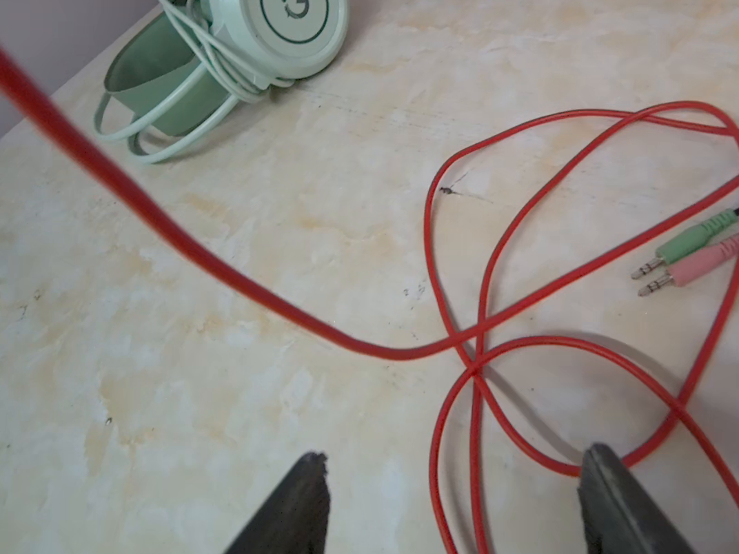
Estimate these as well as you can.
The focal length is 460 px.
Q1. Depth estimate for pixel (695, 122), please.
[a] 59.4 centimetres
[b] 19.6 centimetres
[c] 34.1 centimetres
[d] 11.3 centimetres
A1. b

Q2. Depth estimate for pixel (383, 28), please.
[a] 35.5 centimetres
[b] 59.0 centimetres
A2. a

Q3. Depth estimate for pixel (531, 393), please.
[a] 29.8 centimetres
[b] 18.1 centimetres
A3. b

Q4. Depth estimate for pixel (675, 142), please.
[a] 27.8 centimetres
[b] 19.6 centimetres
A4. b

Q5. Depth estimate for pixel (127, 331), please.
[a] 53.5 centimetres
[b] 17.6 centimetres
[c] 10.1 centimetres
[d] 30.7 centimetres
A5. d

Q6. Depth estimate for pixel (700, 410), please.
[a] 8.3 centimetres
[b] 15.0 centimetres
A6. b

